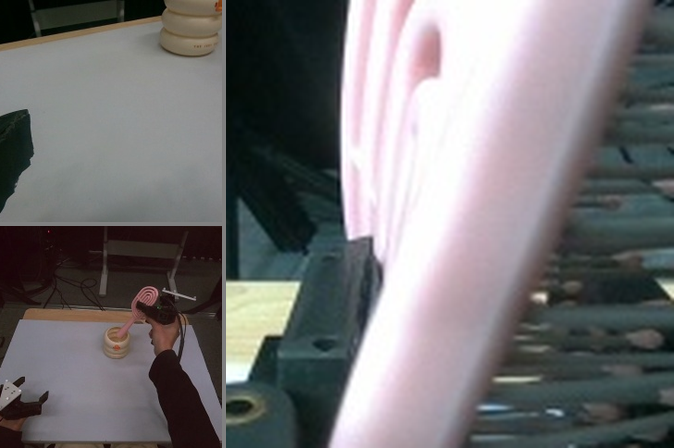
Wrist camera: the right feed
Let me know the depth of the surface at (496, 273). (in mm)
50mm.
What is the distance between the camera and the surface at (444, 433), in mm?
54mm.
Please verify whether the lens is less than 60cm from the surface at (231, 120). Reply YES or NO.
NO.
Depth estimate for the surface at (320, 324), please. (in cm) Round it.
8cm.
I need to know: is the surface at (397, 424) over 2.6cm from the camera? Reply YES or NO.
YES.
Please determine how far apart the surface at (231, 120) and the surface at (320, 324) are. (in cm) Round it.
151cm.
